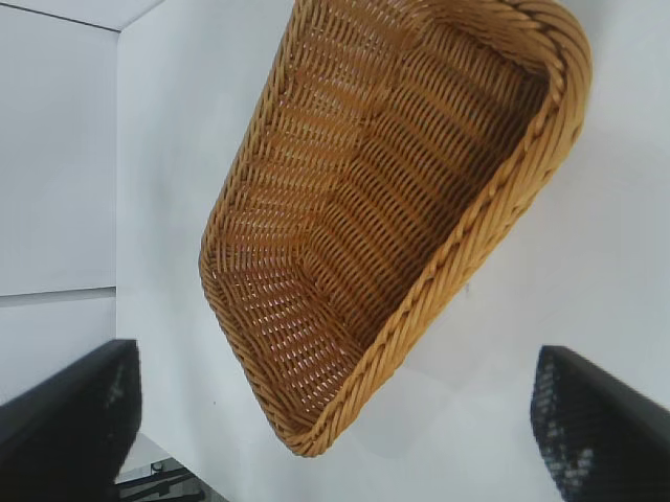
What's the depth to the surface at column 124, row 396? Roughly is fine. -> 11 cm.
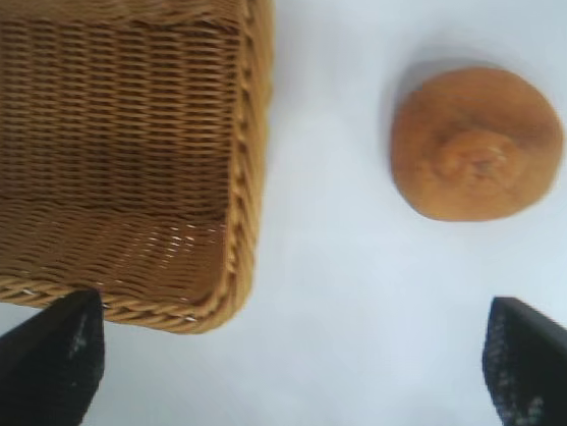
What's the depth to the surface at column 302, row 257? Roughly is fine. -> 33 cm.
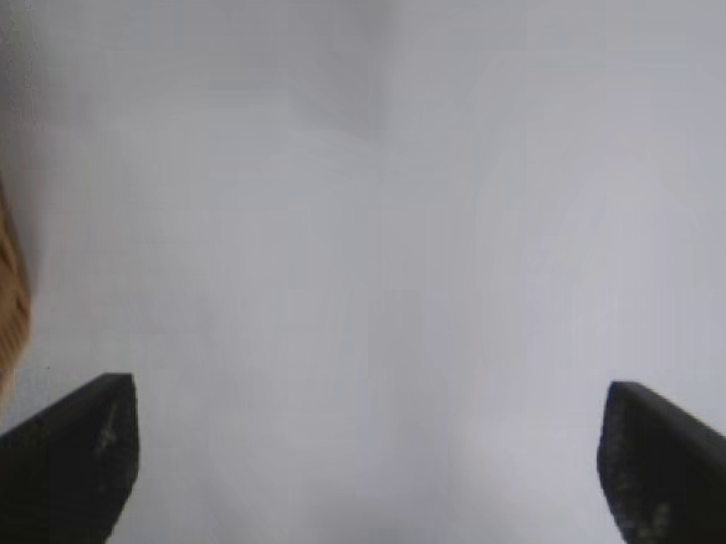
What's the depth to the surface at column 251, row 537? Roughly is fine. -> 32 cm.
